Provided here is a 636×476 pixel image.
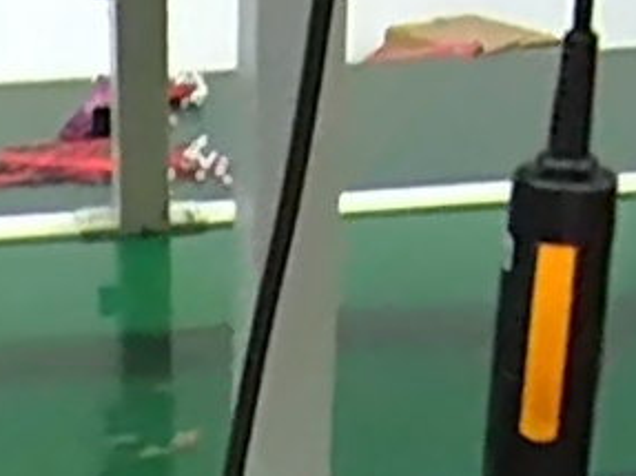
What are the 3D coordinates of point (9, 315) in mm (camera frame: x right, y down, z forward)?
(-250, 63, 1124)

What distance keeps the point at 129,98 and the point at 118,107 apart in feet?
0.072

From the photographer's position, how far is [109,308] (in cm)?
115.5

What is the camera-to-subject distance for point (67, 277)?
1.119 meters

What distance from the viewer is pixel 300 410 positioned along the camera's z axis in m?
0.688

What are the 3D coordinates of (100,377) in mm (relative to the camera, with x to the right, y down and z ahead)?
(-145, 93, 928)

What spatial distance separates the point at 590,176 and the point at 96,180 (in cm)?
81.8

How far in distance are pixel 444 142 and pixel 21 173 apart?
14.59 inches

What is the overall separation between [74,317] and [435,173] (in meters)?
0.337

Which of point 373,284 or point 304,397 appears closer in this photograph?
point 304,397

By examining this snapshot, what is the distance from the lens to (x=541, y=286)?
1.409 ft

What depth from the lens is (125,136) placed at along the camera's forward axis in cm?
108.6

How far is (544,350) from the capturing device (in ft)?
1.426

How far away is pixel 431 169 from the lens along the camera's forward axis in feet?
4.047

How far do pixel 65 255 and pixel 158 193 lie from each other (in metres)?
0.090

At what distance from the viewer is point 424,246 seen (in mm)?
1149

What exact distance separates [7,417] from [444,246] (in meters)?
0.393

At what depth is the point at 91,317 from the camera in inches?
46.95

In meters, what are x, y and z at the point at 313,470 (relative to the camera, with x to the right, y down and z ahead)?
(-0.003, 0.116, 0.704)
